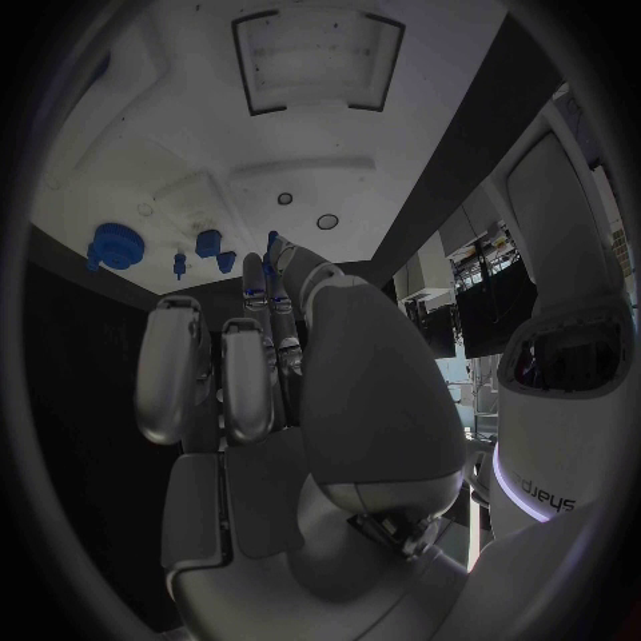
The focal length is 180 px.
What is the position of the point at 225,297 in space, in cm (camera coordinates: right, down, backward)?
(-18.4, -3.3, -33.2)

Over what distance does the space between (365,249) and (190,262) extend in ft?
0.789

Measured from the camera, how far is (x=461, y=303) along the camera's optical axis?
3.350 feet

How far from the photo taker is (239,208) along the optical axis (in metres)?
0.139

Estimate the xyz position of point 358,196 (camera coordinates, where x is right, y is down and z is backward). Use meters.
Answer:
(0.038, -0.089, -0.149)

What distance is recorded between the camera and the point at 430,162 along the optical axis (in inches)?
4.61

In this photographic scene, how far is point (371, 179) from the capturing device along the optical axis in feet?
0.435

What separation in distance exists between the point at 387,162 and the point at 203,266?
235mm

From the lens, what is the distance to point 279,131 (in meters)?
0.089

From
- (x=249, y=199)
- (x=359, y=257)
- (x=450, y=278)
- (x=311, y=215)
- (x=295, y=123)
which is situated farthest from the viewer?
(x=450, y=278)

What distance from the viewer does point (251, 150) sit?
9.6 cm

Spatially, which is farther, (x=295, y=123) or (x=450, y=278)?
(x=450, y=278)

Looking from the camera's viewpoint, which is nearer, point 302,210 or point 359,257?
point 302,210

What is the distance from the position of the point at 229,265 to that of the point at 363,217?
15.7 cm

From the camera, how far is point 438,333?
1.489 m

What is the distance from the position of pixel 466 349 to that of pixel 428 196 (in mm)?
1237

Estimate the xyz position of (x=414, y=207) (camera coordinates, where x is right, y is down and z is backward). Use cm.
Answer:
(11.1, -10.1, -17.5)

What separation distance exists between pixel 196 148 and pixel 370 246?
0.225 m

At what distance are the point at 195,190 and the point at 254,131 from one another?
6.1cm

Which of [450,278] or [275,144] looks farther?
[450,278]

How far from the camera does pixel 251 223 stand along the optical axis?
0.522ft

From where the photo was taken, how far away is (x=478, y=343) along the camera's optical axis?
88.1cm

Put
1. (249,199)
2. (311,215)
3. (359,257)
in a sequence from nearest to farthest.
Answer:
(249,199) < (311,215) < (359,257)
